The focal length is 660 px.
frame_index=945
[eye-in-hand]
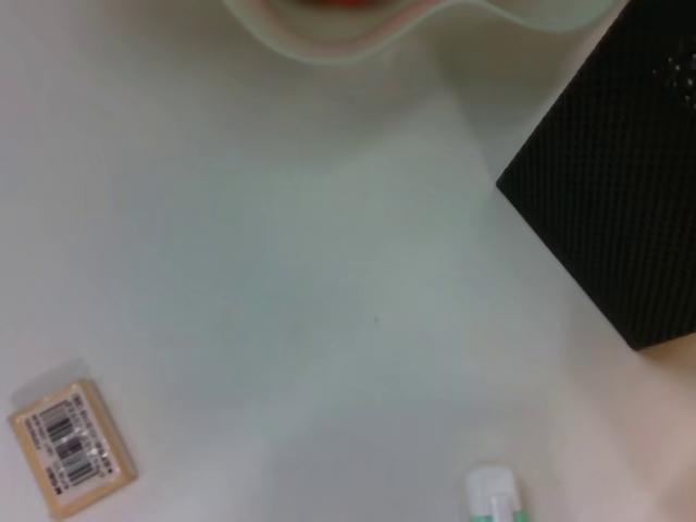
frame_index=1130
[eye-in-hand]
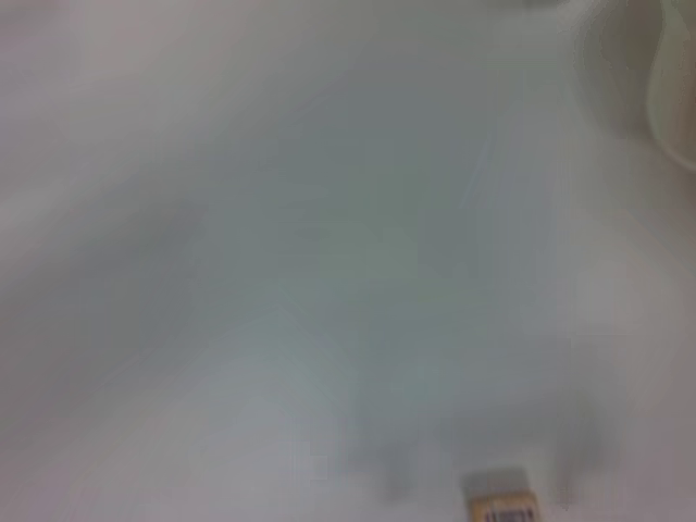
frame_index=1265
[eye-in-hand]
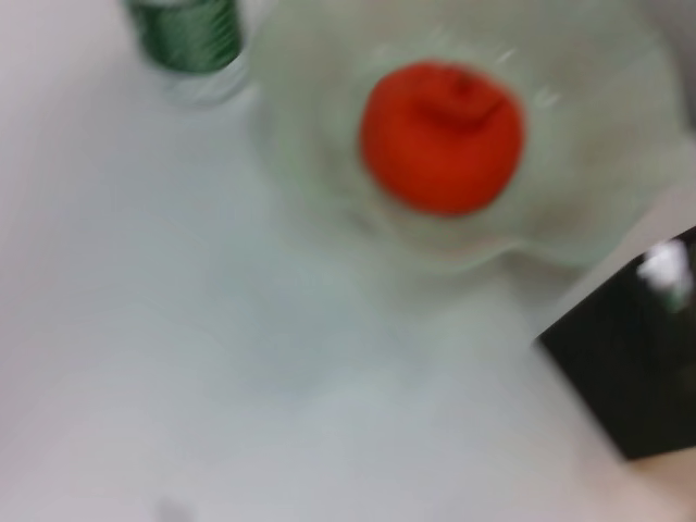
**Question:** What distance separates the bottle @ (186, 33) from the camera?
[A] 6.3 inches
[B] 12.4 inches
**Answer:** [B]

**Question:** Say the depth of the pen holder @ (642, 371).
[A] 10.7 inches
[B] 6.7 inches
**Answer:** [A]

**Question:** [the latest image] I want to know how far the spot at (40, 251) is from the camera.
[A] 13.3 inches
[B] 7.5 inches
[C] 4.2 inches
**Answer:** [A]

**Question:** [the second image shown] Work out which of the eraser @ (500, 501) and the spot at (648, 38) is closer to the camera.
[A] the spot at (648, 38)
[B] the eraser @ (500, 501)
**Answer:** [B]

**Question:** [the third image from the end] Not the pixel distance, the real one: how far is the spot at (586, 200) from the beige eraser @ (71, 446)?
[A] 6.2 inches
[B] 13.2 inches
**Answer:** [A]

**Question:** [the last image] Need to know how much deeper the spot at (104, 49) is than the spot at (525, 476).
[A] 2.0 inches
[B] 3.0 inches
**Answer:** [B]

